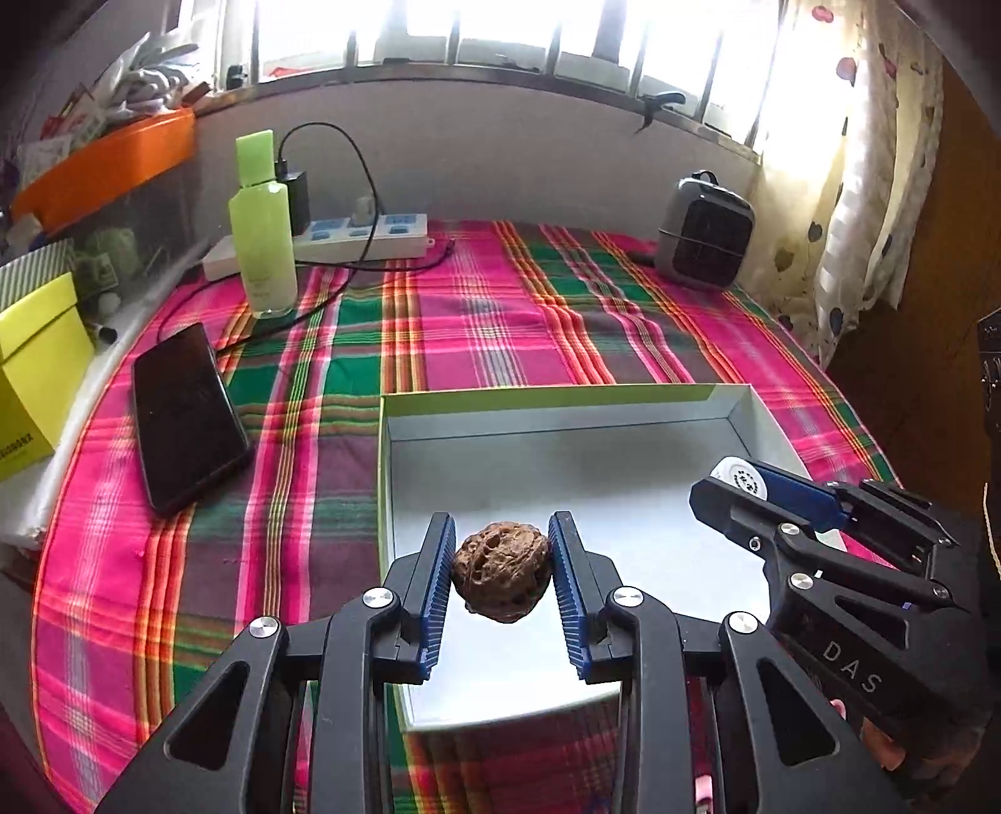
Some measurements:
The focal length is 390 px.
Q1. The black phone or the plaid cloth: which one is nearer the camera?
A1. The black phone.

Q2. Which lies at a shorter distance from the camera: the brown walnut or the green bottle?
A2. The brown walnut.

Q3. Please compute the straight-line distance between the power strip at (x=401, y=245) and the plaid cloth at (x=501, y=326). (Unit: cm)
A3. 15.3cm.

